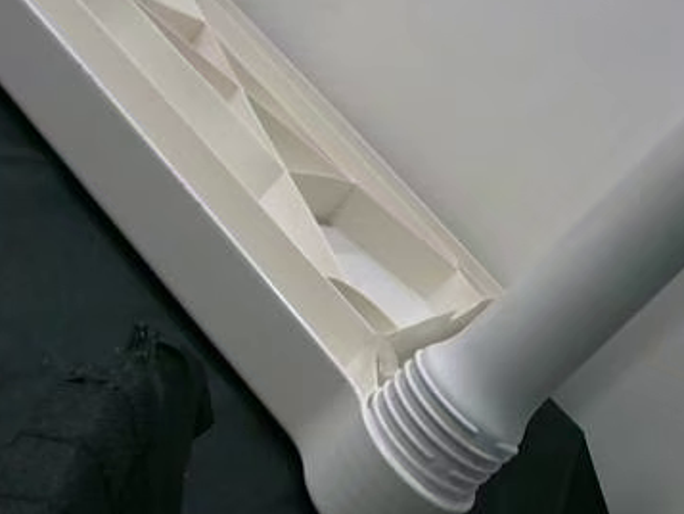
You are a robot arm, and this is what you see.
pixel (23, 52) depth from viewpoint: 333 millimetres.
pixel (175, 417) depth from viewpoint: 95 millimetres.
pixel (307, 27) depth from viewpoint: 680 millimetres.
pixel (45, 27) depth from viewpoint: 331 millimetres.
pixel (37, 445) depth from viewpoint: 72 millimetres.
